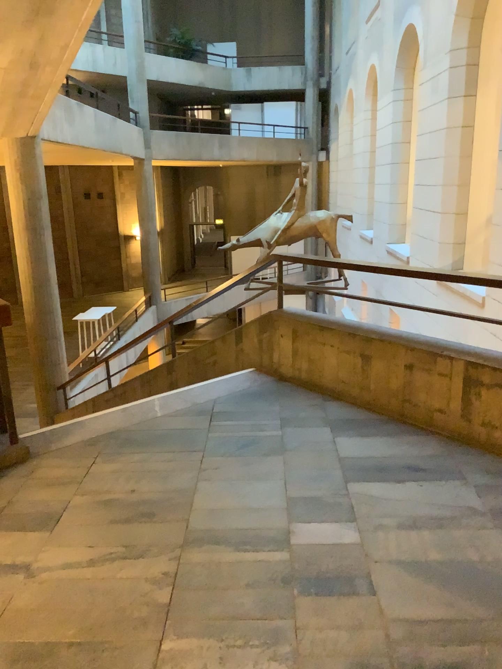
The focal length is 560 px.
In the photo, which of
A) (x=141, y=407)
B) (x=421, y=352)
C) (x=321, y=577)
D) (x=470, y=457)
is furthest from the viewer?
(x=141, y=407)

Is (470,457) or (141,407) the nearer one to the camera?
(470,457)

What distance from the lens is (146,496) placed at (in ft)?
8.91

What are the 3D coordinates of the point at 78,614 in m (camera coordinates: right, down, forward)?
(-0.61, 1.03, 1.99)

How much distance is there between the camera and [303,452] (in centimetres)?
312

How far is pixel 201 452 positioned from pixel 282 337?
137 cm

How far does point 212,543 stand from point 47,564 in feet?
2.20

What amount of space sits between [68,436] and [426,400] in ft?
7.14

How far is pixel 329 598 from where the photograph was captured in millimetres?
2023

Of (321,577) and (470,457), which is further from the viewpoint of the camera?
(470,457)

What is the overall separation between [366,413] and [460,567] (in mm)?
1563

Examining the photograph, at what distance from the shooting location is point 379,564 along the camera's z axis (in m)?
2.19

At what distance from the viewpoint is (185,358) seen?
493cm

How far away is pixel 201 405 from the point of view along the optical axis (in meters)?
3.82

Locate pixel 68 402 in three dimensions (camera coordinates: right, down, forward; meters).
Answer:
(-1.29, 0.53, 3.93)

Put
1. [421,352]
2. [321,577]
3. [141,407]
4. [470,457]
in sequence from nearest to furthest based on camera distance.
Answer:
[321,577] → [470,457] → [421,352] → [141,407]

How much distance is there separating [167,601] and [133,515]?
602mm

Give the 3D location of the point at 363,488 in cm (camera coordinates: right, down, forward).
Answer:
(56, 79, 273)

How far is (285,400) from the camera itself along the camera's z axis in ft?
12.7

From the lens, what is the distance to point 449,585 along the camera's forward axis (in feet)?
6.76

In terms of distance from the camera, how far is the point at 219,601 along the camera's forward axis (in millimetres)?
2025

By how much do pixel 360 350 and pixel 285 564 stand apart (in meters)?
1.80

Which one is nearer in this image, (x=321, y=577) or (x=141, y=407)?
(x=321, y=577)
